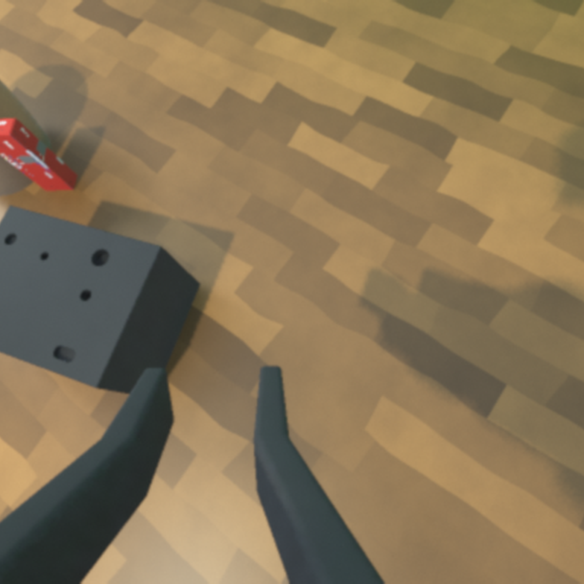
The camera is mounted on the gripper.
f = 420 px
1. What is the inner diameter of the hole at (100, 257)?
About 0.4 inches.
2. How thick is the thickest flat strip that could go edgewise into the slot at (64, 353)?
About 0.3 inches.
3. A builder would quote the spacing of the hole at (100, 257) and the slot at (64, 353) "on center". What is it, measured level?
About 2.1 inches.
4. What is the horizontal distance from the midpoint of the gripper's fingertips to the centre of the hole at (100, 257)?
About 4.9 inches.
